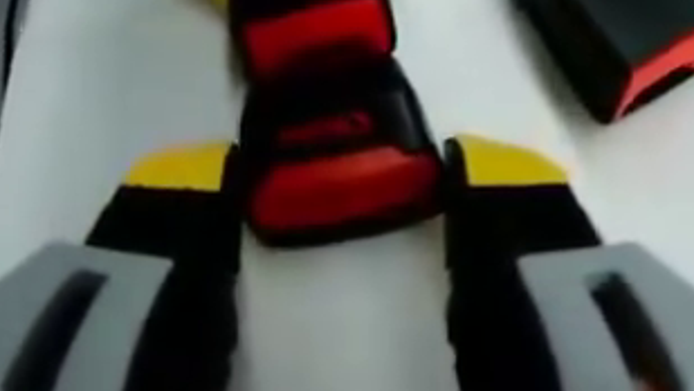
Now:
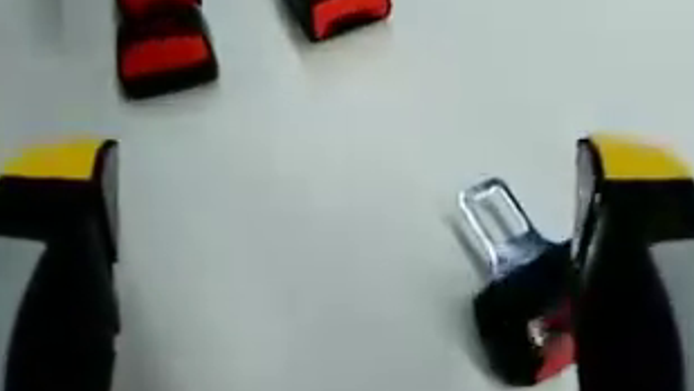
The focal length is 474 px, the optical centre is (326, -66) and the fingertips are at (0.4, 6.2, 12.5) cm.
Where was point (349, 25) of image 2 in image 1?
[662, 89]
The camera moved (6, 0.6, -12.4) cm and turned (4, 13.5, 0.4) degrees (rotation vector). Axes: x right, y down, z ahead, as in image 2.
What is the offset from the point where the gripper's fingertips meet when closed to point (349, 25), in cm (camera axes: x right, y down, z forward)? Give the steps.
Match in image 1: (662, 89)
Lens distortion: too large to triangulate
Depth ≈ 25.4 cm
Right of the camera = (x - centre x) × depth / focal length = (349 - 326) × 25.4 / 474 = 1.2 cm
Down from the camera = (y - centre y) × depth / focal length = (25 - (-66)) × 25.4 / 474 = 4.9 cm
Offset = (right, down, depth) - fingertips = (1.2, 4.9, 25.4) - (0.4, 6.2, 12.5) = (0.8, -1.3, 12.9) cm
Would closing now pinch that exact spot? no
